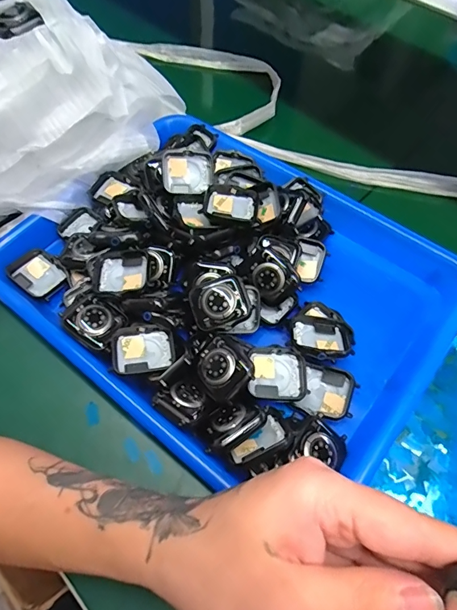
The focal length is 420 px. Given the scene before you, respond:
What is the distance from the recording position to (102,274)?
323mm

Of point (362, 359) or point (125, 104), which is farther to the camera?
point (125, 104)

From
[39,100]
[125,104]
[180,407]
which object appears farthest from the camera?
[125,104]

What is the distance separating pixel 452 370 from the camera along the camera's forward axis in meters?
0.316

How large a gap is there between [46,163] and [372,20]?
725 mm

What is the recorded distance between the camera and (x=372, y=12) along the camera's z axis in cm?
76.8

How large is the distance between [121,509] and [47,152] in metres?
0.285

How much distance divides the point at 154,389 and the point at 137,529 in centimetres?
10.3

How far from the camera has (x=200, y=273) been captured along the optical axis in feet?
1.058

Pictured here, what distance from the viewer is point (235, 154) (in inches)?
15.29

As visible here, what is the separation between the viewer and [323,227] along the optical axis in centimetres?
36.5

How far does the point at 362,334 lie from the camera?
1.102 feet

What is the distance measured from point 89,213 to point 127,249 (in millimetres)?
77

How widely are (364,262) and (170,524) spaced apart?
0.266m

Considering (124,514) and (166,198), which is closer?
(124,514)

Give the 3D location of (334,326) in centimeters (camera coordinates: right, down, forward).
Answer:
(8.1, 1.7, 32.0)

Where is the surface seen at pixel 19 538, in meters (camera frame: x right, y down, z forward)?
(-0.107, 0.120, 0.214)

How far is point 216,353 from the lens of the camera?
295mm

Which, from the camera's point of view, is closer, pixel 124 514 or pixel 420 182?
pixel 124 514

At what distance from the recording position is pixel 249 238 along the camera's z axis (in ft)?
1.124

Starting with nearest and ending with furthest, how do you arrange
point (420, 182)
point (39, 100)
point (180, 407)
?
point (180, 407), point (39, 100), point (420, 182)

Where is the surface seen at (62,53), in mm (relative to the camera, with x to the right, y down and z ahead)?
(-122, -185, 307)
